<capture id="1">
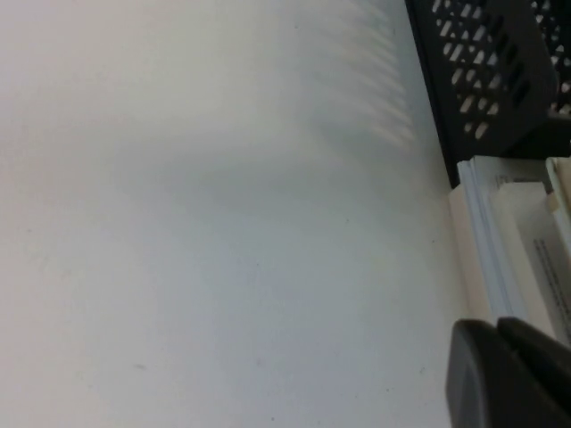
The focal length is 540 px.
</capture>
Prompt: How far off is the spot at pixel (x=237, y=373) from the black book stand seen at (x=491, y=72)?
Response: 9.9 inches.

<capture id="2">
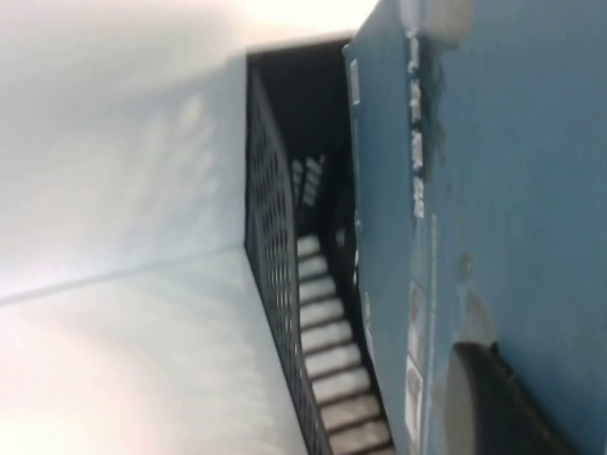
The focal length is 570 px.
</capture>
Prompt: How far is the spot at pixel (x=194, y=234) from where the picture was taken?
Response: 22.4 inches.

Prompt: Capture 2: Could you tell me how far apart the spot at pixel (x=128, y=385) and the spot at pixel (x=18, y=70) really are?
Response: 11.6 inches.

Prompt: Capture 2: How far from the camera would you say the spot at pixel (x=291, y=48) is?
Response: 16.1 inches.

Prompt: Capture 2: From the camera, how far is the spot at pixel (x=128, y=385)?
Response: 20.5 inches.

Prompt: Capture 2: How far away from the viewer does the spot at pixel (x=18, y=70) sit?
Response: 13.4 inches.

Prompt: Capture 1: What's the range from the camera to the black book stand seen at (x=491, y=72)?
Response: 14.1 inches.

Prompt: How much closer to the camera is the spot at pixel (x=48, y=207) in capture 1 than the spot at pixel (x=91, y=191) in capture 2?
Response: 6.5 inches.

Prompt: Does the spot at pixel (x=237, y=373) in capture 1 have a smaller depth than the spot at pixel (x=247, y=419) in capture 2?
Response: Yes.

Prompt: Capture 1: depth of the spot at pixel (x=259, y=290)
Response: 12.1 inches.

